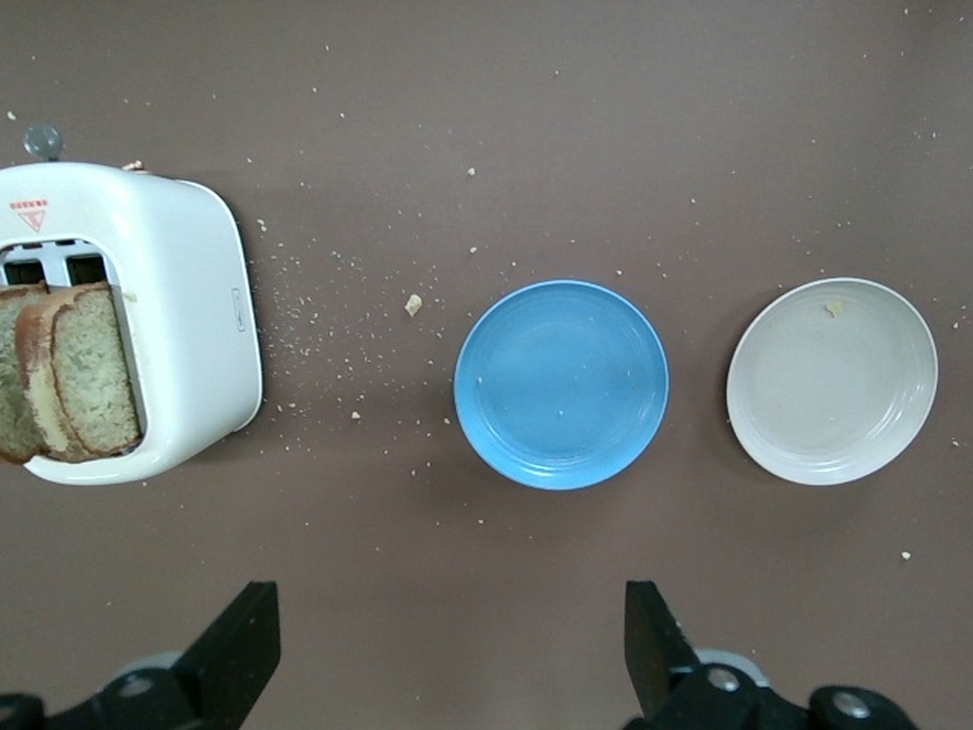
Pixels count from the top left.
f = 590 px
Which way the white toaster moves to reach the blue plate @ column 563, row 373, left or right in the image: right.
Carrying the blue plate @ column 563, row 373 to the slice means a horizontal move to the left in the frame.
The answer for where the white toaster is vertically in the image relative to the blue plate @ column 563, row 373 is up.
The way the white toaster must go, vertically in the frame, to land at the slice is down.
toward the white toaster, the camera-relative depth direction for the blue plate @ column 563, row 373: closer
